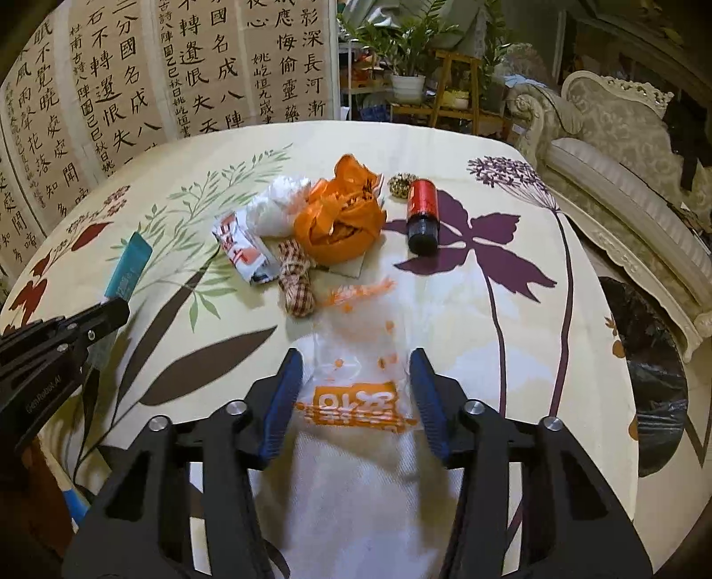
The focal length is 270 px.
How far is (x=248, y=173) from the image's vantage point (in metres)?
0.266

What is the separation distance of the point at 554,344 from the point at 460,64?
123.3cm

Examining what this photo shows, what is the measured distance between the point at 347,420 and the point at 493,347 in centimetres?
8.3

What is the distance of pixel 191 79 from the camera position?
0.556 metres

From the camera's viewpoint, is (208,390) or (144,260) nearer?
(208,390)

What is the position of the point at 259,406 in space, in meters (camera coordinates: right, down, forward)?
(-0.031, 0.038, 0.078)

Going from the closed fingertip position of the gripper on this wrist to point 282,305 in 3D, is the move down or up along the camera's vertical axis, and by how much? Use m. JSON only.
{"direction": "up", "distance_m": 0.026}

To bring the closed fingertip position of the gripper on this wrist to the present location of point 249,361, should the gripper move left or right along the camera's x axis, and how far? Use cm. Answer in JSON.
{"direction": "left", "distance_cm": 5.6}

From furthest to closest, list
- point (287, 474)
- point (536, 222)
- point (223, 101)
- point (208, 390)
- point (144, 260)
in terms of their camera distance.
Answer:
point (223, 101) > point (536, 222) > point (144, 260) > point (208, 390) > point (287, 474)

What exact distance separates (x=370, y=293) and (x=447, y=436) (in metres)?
0.084

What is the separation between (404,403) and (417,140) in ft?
1.076

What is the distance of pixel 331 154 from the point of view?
28.7cm

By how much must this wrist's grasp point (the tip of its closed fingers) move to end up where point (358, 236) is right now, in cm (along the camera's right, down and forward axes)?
(-0.1, -6.5, 2.4)

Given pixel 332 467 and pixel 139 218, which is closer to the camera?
pixel 332 467

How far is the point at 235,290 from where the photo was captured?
0.158m

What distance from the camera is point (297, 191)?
16.0 centimetres

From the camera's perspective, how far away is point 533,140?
1111 millimetres

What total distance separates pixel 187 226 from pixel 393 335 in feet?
0.657

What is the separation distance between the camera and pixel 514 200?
224 mm

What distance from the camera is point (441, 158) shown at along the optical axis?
0.923 feet

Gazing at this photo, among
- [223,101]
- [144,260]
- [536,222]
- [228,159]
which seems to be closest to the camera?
[144,260]

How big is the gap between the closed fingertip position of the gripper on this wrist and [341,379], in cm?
1.9

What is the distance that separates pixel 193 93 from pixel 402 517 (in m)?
1.032

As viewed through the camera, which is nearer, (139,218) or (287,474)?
(287,474)

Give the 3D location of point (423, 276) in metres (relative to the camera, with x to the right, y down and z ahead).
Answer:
(0.040, -0.006, 0.163)

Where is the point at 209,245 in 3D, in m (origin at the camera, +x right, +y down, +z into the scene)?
(-0.113, -0.032, 0.188)

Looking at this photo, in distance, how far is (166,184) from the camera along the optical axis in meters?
0.274
